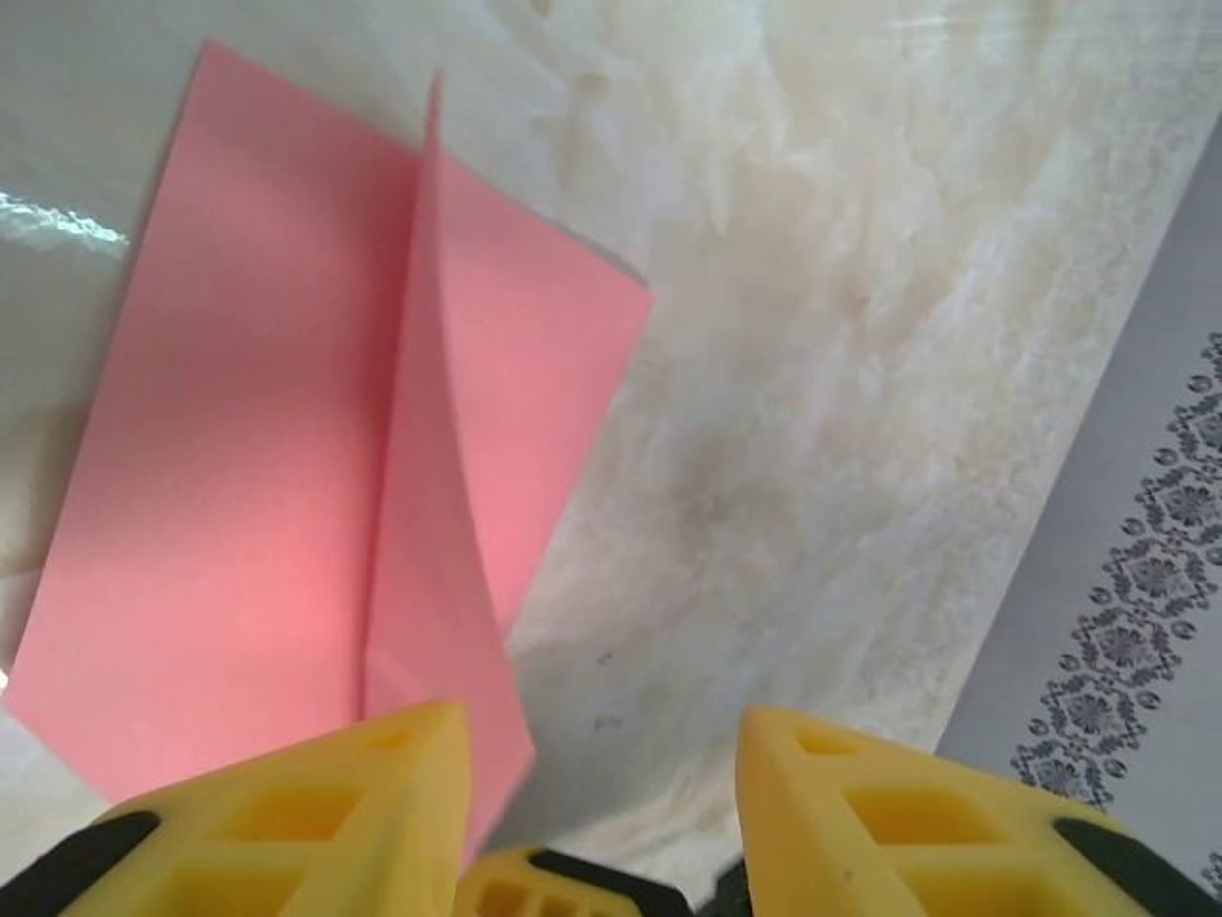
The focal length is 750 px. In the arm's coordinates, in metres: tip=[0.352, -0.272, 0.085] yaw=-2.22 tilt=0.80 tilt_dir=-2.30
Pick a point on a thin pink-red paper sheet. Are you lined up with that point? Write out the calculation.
Thin pink-red paper sheet: pixel (363, 373)
Where the gripper would land, going straight down: (330, 522)
Gap right in the image ≈ 0.011 m
Gap up in the image ≈ 0.026 m
Image right, in the arm's axes = (cos(yaw), sin(yaw)) = (cos(-2.22), sin(-2.22)) = (-0.605, -0.797)
Image up, in the arm's axes = (-sin(yaw), cos(yaw)) = (0.797, -0.605)
Move = gap right × image right + gap up × image up = 0.011 × (-0.605, -0.797) + 0.026 × (0.797, -0.605) = (0.014, -0.024) m
New position = tip + move = (0.352, -0.272) + (0.014, -0.024) = (0.366, -0.296) m
Distance to move = √(0.014² + (-0.024)²) = 0.028 m
Lined up (within 0.02 m)? 0.028 ≥ 0.02, so no
